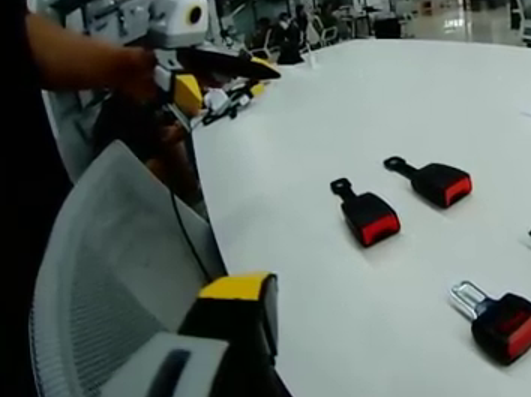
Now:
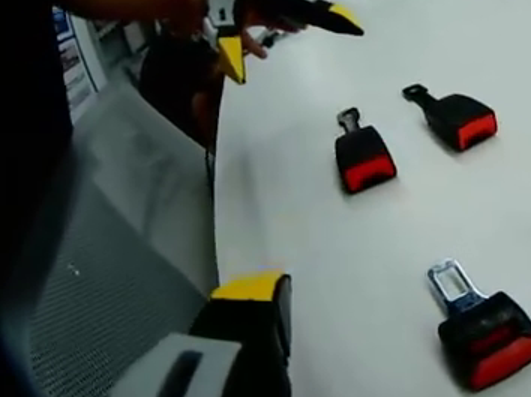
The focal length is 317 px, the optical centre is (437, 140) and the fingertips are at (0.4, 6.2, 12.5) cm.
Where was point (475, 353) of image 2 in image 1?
[504, 332]
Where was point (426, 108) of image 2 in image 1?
[409, 176]
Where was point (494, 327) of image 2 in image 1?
[513, 314]
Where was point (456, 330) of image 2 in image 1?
[486, 322]
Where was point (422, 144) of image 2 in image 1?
[412, 204]
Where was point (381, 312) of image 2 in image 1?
[419, 326]
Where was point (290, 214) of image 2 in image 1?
[312, 268]
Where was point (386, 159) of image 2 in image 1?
[392, 218]
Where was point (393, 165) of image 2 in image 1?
[398, 222]
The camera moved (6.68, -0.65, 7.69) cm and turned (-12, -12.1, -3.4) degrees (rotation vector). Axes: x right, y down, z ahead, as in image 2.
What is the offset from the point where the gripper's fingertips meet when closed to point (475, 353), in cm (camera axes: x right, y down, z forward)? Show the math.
In image 1: (504, 332)
Lens distortion: noticeable, but triangulation still works here
Corrected for the turn = (504, 332) rotated by (12, 12.1, 3.4) degrees = (558, 264)
Parallax in y = 264 − 353 = -89 px
Pixels from centre = 264 − 140 = 124 px
Depth = (focal length × move down − pixels from centre × move ahead) ÷ parallax = (317 × (-0.65) − 124 × 7.69) ÷ (-89) = (-206.05 − 953.56) ÷ (-89) = -1159.61 ÷ (-89) = 13.0 cm
Right of the camera ≈ 1.9 cm
Down from the camera ≈ 10.6 cm
From the fingertips = (right, down, depth) − fingertips = (1.9, 10.6, 13.0) − (0.4, 6.2, 12.5) = (1.5, 4.4, 0.5) cm
Would closing now pinch that exact spot? no
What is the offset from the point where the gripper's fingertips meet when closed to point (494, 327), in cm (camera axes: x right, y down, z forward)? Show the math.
In image 1: (513, 314)
Lens distortion: noticeable, but triangulation still works here
Corrected for the turn = (513, 314) rotated by (12, 12.1, 3.4) degrees = (569, 250)
Parallax in y = 250 − 327 = -77 px
Pixels from centre = 250 − 140 = 110 px
Depth = (focal length × move down − pixels from centre × move ahead) ÷ parallax = (317 × (-0.65) − 110 × 7.69) ÷ (-77) = (-206.05 − 845.9) ÷ (-77) = -1051.95 ÷ (-77) = 13.7 cm
Right of the camera ≈ 2.8 cm
Down from the camera ≈ 9.4 cm
From the fingertips = (right, down, depth) − fingertips = (2.8, 9.4, 13.7) − (0.4, 6.2, 12.5) = (2.4, 3.2, 1.2) cm
Would closing now pinch that exact spot? no
